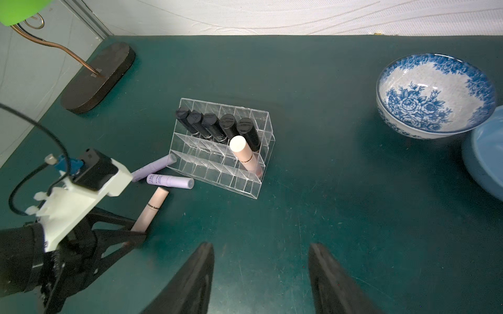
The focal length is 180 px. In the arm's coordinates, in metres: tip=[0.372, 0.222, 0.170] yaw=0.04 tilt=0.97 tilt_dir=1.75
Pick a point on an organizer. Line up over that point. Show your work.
Organizer: pixel (210, 160)
Spot straight below the gripper: (281, 254)
Error right in the picture ≈ -0.112 m
Error up in the picture ≈ 0.131 m
Picture right, in the arm's axes = (cos(yaw), sin(yaw)) = (cos(0.04), sin(0.04)) = (0.999, 0.040)
Picture up, in the arm's axes = (-sin(yaw), cos(yaw)) = (-0.040, 0.999)
Move = error right * picture right + error up * picture up = -0.112 * (0.999, 0.040) + 0.131 * (-0.040, 0.999) = (-0.117, 0.126) m
Goal = tip + move = (0.372, 0.222) + (-0.117, 0.126) = (0.255, 0.348) m
Distance to move = sqrt((-0.117)^2 + 0.126^2) = 0.172 m
Lined up before moving (within 0.02 m)? 0.172 >= 0.02, so no
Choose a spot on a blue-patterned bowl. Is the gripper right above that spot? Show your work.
Blue-patterned bowl: pixel (435, 94)
Spot straight below the gripper: (281, 254)
Error right in the picture ≈ 0.230 m
Error up in the picture ≈ 0.186 m
Picture right, in the arm's axes = (cos(yaw), sin(yaw)) = (cos(0.04), sin(0.04)) = (0.999, 0.040)
Picture up, in the arm's axes = (-sin(yaw), cos(yaw)) = (-0.040, 0.999)
Move = error right * picture right + error up * picture up = 0.230 * (0.999, 0.040) + 0.186 * (-0.040, 0.999) = (0.222, 0.195) m
Goal = tip + move = (0.372, 0.222) + (0.222, 0.195) = (0.594, 0.417) m
Distance to move = sqrt(0.222^2 + 0.195^2) = 0.295 m
Lined up (within 0.02 m)? 0.295 >= 0.02, so no
